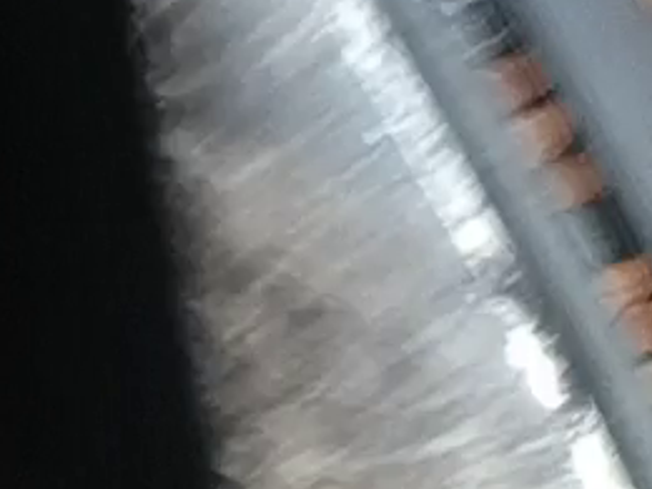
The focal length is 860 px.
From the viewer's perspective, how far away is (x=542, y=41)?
0.371 ft

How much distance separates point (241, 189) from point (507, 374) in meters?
0.042

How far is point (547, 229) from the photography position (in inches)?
4.42

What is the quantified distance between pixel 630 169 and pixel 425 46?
1.30 inches

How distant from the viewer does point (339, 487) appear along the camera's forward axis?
109 millimetres

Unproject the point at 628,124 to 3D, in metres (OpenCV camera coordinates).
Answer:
(0.042, -0.016, 0.114)

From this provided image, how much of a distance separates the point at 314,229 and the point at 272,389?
2.1 cm

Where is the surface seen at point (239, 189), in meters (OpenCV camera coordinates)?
(-0.011, -0.007, 0.110)

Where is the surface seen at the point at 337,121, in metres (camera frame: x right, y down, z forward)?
(0.001, -0.016, 0.110)

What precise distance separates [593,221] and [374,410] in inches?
1.51

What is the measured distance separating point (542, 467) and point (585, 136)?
4.5 centimetres

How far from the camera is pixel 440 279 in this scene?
4.36 inches

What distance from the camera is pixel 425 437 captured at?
0.361 feet

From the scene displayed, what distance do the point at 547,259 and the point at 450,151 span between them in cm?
1.9

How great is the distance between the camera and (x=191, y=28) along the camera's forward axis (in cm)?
11.0

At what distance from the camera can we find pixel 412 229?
11.1 centimetres

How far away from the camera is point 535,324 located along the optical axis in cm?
11.2

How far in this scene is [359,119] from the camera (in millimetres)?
111
